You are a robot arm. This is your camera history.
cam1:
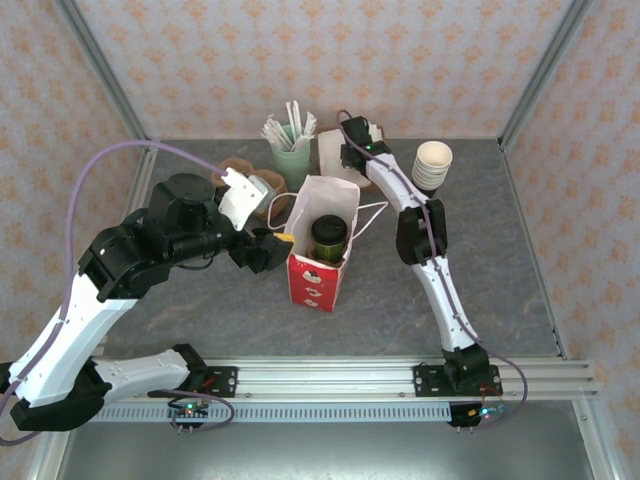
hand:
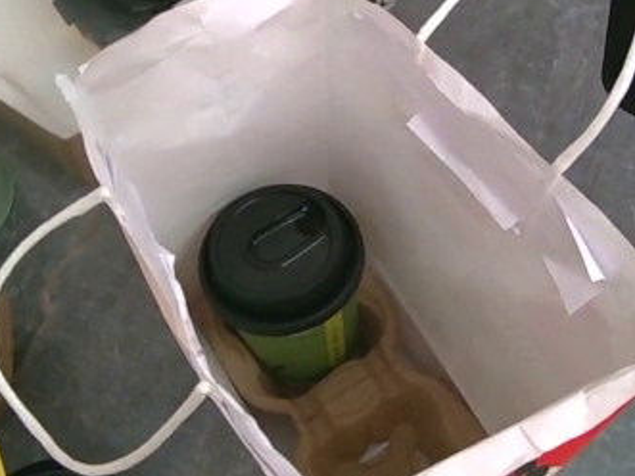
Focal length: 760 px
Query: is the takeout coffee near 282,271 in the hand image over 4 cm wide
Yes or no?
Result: yes
